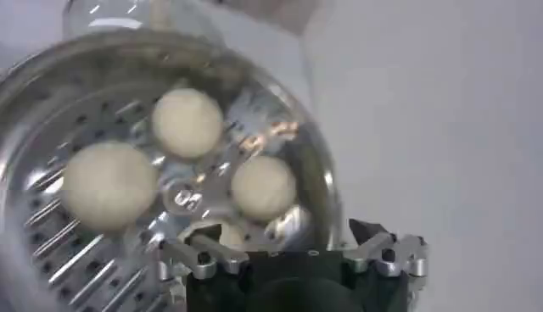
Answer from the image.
> For my lab report, what is the width of the baozi seen at (188, 121) in cm?
roughly 7.0 centimeters
> Give the 3D distance separating the steamer seen at (34, 93) and the baozi seen at (188, 121). (in cm)
roughly 12.1 centimeters
> Let me know the depth of the steamer seen at (34, 93). (in cm)
roughly 21.6 centimeters
